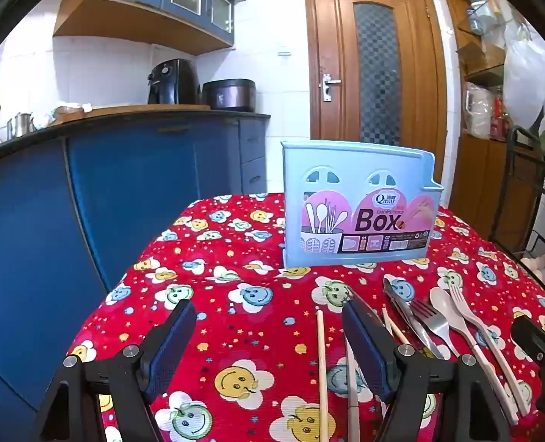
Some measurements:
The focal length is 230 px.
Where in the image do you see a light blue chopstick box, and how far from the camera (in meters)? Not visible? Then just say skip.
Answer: 359,205, 0.220 meters
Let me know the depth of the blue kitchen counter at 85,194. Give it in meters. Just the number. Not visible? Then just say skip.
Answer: 0.386
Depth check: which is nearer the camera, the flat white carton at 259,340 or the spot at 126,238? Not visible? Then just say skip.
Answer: skip
